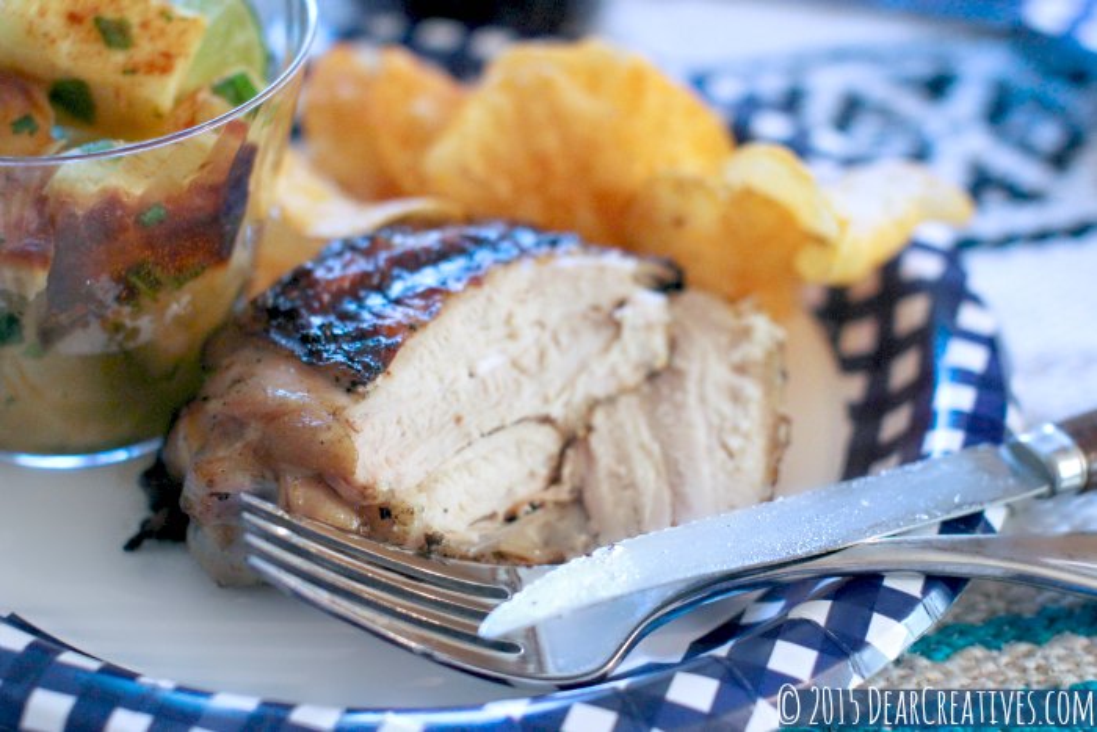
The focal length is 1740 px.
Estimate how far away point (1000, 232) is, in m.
0.40
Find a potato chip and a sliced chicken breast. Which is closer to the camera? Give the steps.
Potato chip: at (785, 223), depth ≈ 32.8 cm
Sliced chicken breast: at (480, 397), depth ≈ 29.2 cm
Compare the depths: 29.2 < 32.8
Closer to the camera: sliced chicken breast
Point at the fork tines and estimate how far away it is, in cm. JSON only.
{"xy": [380, 585], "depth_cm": 26.5}
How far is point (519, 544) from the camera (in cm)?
28.7
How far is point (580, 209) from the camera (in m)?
0.35
